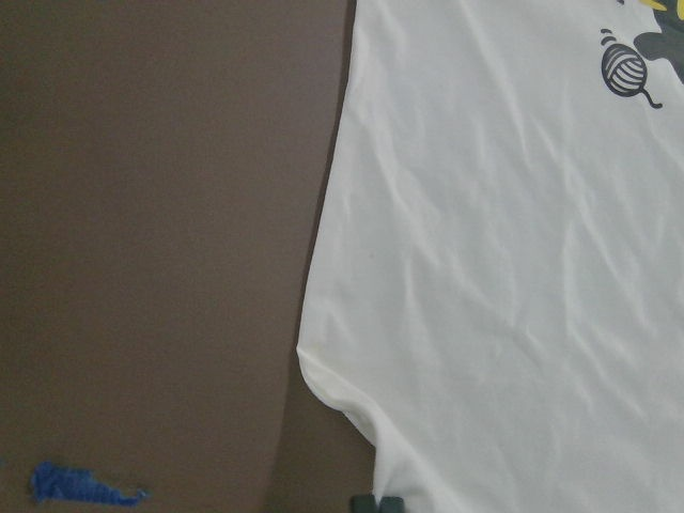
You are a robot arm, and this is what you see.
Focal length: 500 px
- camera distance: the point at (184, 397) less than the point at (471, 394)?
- yes
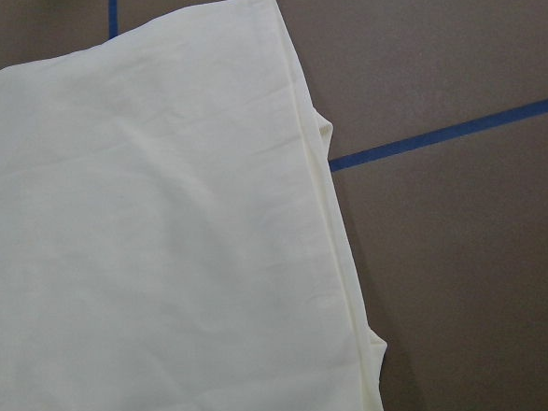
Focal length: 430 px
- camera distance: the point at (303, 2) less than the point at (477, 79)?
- no
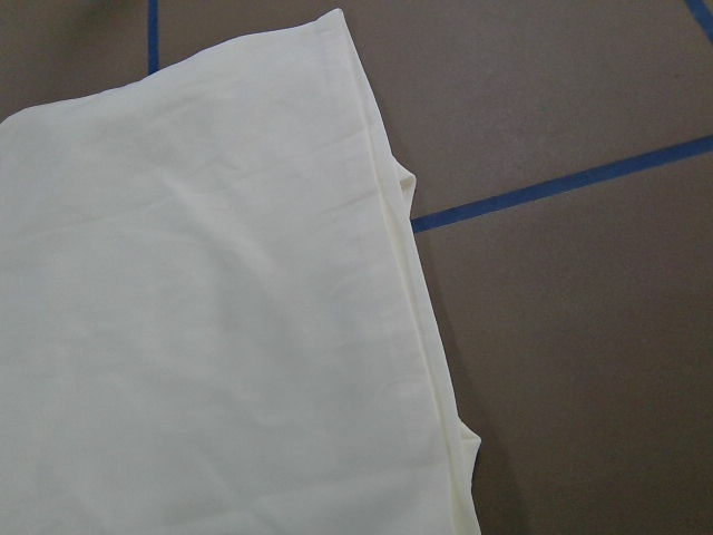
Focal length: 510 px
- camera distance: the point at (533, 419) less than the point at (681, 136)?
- yes
